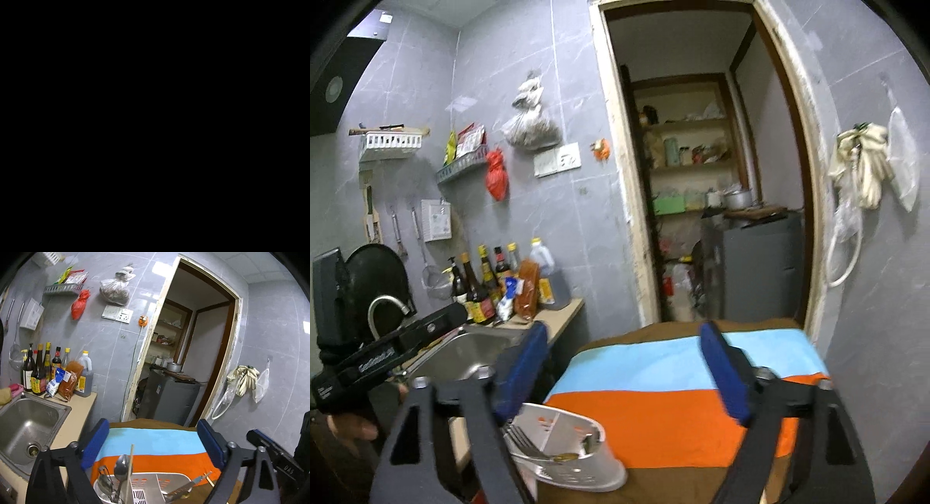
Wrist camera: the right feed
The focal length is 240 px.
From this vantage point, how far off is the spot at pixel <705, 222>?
55.5 inches
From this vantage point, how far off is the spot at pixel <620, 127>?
27.0 inches
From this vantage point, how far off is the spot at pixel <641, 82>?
63.1 inches
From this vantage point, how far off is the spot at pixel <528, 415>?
9.8 inches
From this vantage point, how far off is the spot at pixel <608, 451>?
7.7 inches
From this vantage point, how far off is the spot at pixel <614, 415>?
13.3 inches
